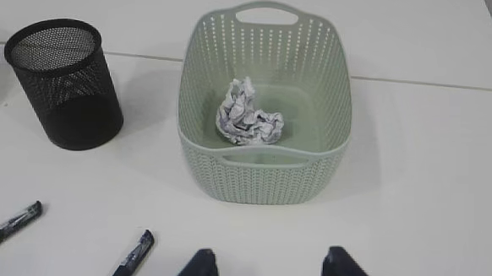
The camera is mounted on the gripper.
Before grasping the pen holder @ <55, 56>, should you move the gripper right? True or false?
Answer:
False
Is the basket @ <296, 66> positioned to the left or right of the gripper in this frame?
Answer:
Right
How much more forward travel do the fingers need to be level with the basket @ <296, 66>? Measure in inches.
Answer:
Approx. 16 inches
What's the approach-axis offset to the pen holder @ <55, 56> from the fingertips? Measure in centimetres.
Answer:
Approx. 35 centimetres
